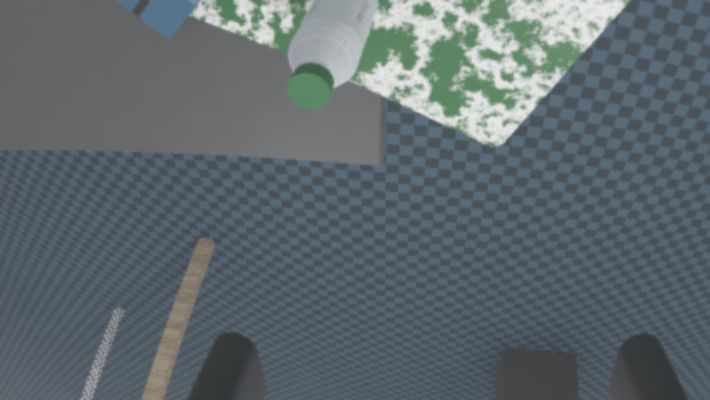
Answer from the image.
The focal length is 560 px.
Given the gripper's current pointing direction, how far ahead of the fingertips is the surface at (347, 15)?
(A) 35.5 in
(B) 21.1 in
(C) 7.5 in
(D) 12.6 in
D
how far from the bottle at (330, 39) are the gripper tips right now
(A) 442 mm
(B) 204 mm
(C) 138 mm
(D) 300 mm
D
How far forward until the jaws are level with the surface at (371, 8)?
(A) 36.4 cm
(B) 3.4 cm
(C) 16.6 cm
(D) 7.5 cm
A
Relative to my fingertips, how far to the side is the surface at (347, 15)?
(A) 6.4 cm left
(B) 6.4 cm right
A
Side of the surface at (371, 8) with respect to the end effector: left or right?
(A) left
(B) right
A
